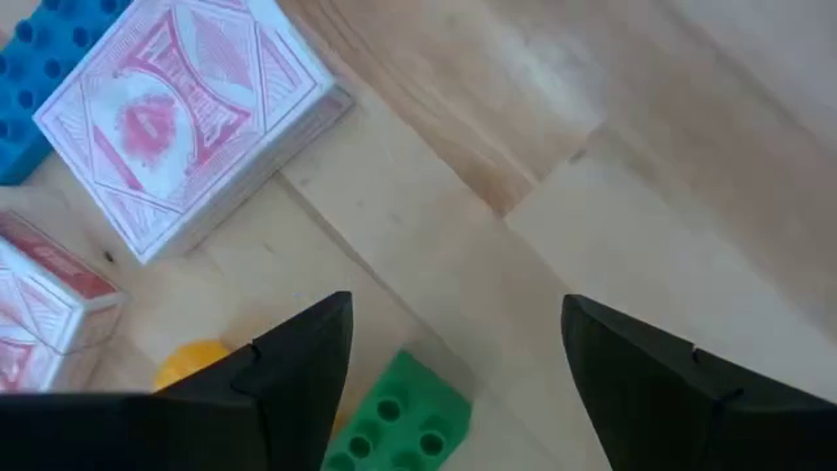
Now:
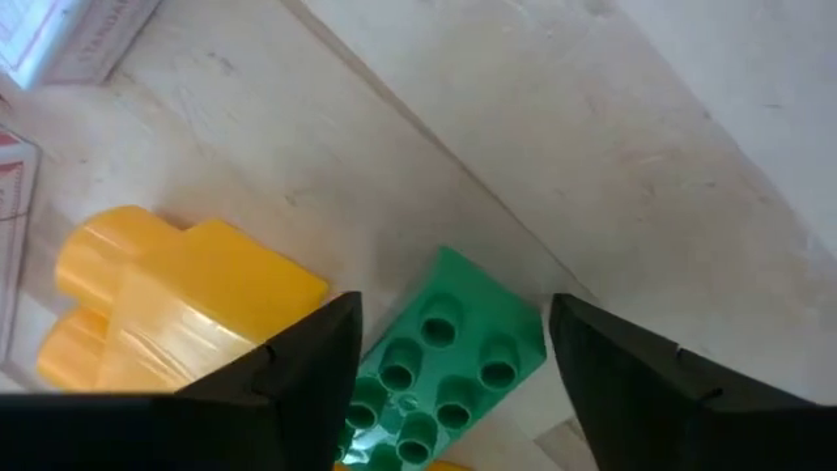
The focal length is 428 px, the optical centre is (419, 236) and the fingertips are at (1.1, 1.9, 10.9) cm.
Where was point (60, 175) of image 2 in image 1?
[139, 315]
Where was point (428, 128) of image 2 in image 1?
[394, 291]
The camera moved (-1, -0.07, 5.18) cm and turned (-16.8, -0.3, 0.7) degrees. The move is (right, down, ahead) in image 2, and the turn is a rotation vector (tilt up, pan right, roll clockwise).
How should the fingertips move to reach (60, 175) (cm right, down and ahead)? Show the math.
Same point in image 1: (139, 315)
Lens distortion: small
Without the rotation = (139, 315) rotated by (16.8, 0.3, -0.7) degrees = (146, 192)
Parallax in x = 146 - 60 = 86 px
Pixels from centre = 146 - 419 = -273 px
Depth = (focal length * move right - pixels from centre * move ahead) / parallax = (428 * (-1) - (-273) * 5.18) / 86 = (-428 - (-1414.14)) / 86 = 986.14 / 86 = 11.5 cm
Right of the camera = (x - centre x) * depth / focal length = (60 - 419) * 11.5 / 428 = -9.6 cm
Down from the camera = (y - centre y) * depth / focal length = (175 - 236) * 11.5 / 428 = -1.6 cm
Offset = (right, down, depth) - fingertips = (-9.6, -1.6, 11.5) - (1.1, 1.9, 10.9) = (-10.7, -3.5, 0.6) cm
Would the fingertips close on that exact spot? no
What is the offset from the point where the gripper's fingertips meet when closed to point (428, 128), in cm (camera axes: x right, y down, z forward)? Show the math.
Same point in image 1: (394, 291)
Lens distortion: small
Without the rotation = (394, 291) rotated by (16.8, 0.3, -0.7) degrees = (396, 165)
Parallax in y = 165 - 128 = 37 px
Pixels from centre = 165 - 236 = -71 px
Depth = (focal length * move down - pixels from centre * move ahead) / parallax = (428 * (-0.07) - (-71) * 5.18) / 37 = (-29.96 - (-367.78)) / 37 = 337.82 / 37 = 9.1 cm
Right of the camera = (x - centre x) * depth / focal length = (428 - 419) * 9.1 / 428 = 0.2 cm
Down from the camera = (y - centre y) * depth / focal length = (128 - 236) * 9.1 / 428 = -2.3 cm
Offset = (right, down, depth) - fingertips = (0.2, -2.3, 9.1) - (1.1, 1.9, 10.9) = (-0.9, -4.2, -1.8) cm
Would the fingertips close on that exact spot? no
